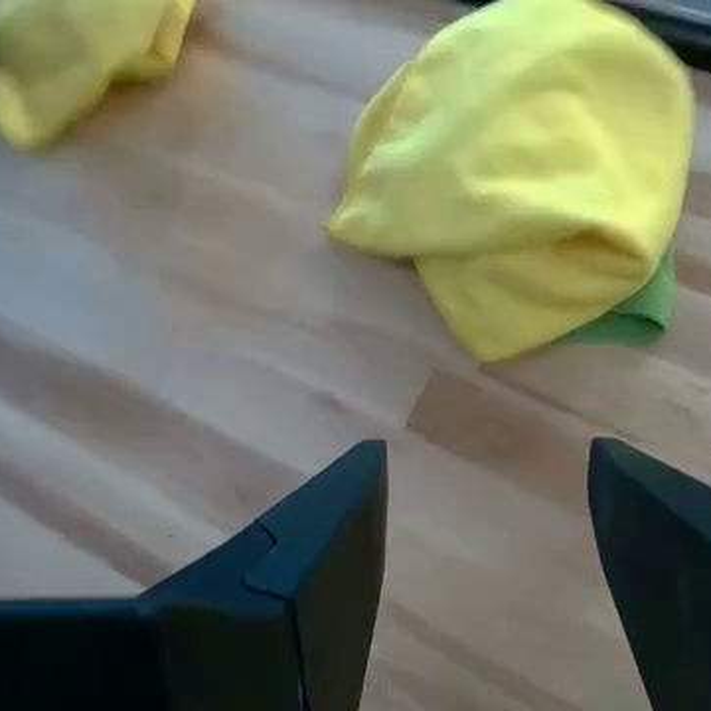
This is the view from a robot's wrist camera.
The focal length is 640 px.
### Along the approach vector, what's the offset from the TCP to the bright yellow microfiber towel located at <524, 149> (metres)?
0.219 m

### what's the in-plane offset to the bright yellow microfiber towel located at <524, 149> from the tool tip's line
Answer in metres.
right: 0.029 m, up: 0.042 m

